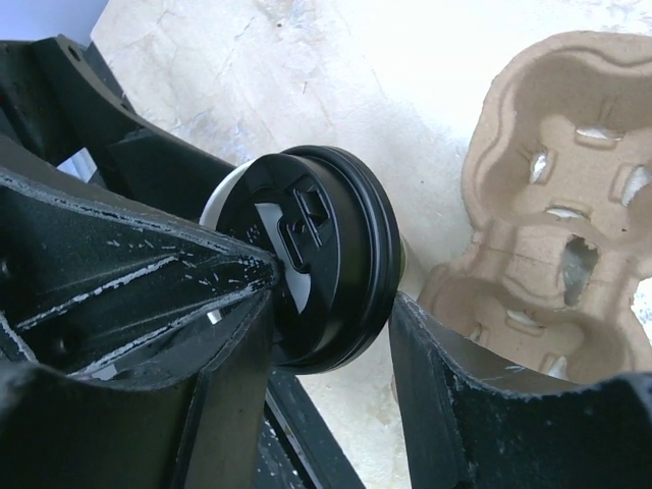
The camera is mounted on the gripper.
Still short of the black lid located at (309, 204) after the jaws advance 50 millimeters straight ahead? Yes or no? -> no
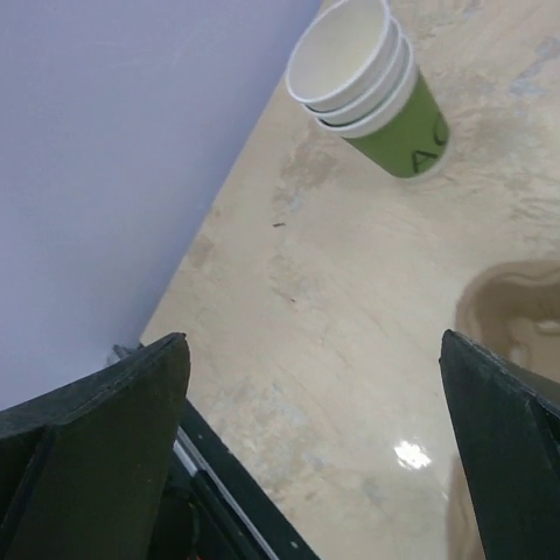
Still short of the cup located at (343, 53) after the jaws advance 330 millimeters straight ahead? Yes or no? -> no
